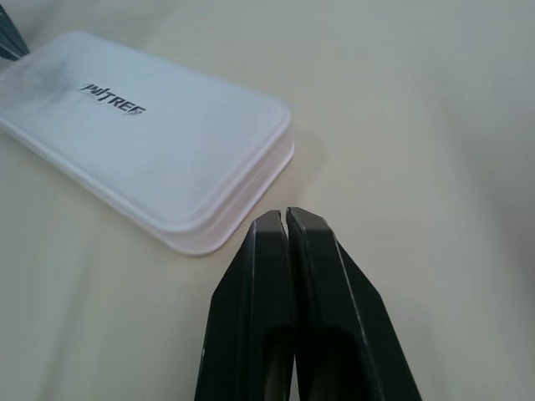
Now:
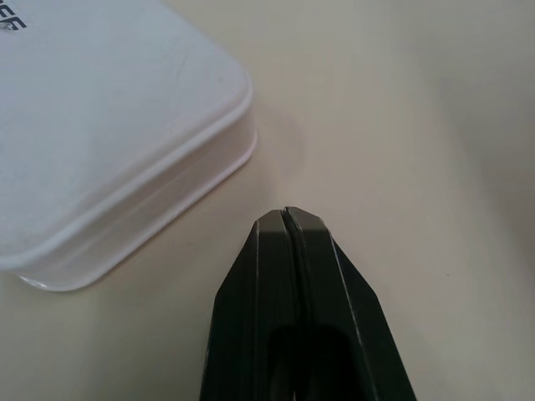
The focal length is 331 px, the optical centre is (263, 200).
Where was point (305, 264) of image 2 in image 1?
on the gripper
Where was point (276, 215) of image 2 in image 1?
on the gripper
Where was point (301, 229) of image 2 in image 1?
on the gripper
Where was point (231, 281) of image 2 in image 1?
on the gripper
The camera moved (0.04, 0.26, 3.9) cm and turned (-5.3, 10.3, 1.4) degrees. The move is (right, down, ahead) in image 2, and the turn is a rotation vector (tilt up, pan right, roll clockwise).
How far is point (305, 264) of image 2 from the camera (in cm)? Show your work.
Same point in image 1: it moves with the camera, so can't triangulate
Depth by eye ~ 6.5 cm
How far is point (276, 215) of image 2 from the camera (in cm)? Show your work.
Same point in image 1: it moves with the camera, so can't triangulate
Depth by eye ~ 8.1 cm
